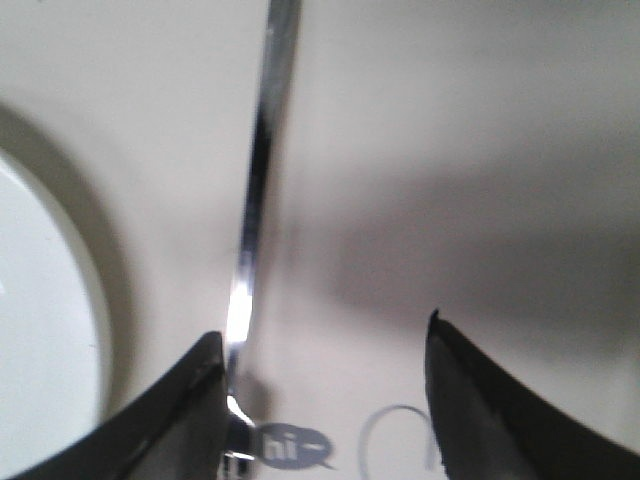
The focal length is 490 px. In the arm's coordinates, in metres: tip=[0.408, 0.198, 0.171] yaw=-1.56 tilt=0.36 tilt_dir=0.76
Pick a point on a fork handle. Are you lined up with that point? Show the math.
Fork handle: pixel (255, 191)
Going straight down, the gripper lands at: (366, 306)
Error right in the image ≈ -0.037 m
Error up in the image ≈ 0.040 m
Image right, in the arm's axes = (cos(yaw), sin(yaw)) = (cos(-1.56), sin(-1.56)) = (0.011, -1.000)
Image up, in the arm's axes = (-sin(yaw), cos(yaw)) = (1.000, 0.011)
Move = error right · image right + error up · image up = -0.037 · (0.011, -1.000) + 0.040 · (1.000, 0.011) = (0.040, 0.037) m
New position = tip + move = (0.408, 0.198) + (0.040, 0.037) = (0.448, 0.235) m
Distance to move = √(0.040² + 0.037²) = 0.054 m
Lined up (within 0.02 m)? 0.054 ≥ 0.02, so no
